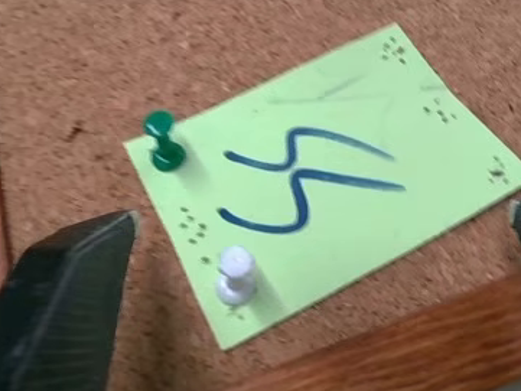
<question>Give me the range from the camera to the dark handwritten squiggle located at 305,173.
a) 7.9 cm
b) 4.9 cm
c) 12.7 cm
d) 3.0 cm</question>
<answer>c) 12.7 cm</answer>
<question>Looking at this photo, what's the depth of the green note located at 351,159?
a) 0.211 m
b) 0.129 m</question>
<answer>b) 0.129 m</answer>
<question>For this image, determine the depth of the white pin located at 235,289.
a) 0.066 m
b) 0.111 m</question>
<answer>b) 0.111 m</answer>
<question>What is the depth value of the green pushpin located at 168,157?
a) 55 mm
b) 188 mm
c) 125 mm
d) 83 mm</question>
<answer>c) 125 mm</answer>
